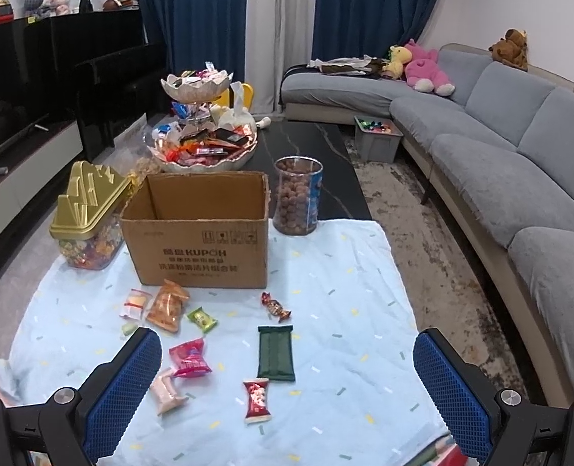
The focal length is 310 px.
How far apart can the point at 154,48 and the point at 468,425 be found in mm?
2886

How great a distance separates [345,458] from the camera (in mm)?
309

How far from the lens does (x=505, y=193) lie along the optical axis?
85.3 cm

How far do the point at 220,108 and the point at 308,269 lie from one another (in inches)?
30.93

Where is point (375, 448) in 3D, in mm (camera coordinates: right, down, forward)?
(113, 275, 317)

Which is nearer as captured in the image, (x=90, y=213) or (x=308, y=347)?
(x=308, y=347)

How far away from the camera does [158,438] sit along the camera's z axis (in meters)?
0.315

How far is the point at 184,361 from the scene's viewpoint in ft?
1.245

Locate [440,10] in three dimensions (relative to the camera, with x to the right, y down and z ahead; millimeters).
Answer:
(1454, -2125, 2125)

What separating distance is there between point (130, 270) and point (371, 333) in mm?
458

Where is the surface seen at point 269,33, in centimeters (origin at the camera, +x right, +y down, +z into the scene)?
(-14.9, -170.4, 226.3)

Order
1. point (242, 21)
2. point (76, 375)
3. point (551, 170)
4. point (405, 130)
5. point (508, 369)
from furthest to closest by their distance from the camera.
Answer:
1. point (242, 21)
2. point (405, 130)
3. point (551, 170)
4. point (508, 369)
5. point (76, 375)

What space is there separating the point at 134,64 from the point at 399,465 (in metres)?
2.550

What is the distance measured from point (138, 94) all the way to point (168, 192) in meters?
1.814

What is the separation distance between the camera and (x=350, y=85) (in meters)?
1.926

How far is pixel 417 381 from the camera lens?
0.395 meters

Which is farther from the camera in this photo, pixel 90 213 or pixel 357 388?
pixel 90 213

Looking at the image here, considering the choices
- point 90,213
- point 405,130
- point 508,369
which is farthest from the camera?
point 405,130

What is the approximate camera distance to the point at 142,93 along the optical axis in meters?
1.962

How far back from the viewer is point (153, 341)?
10.1 cm

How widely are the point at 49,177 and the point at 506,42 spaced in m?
2.985

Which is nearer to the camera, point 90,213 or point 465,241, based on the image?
point 90,213

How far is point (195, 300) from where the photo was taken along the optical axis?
1.669 ft
